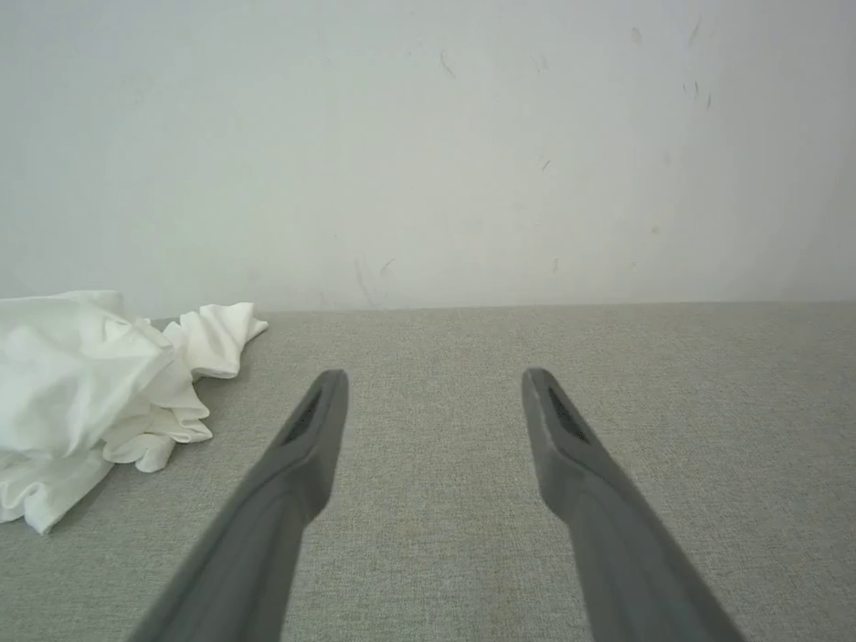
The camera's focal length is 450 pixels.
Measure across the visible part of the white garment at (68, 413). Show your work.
Actual size ≈ 13.1 cm
Edge pixels: (68, 293), (68, 508)
Apparent size = 508 − 293 = 215 px
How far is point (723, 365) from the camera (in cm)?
37.0
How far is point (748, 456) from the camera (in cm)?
28.2
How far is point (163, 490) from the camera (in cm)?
27.1
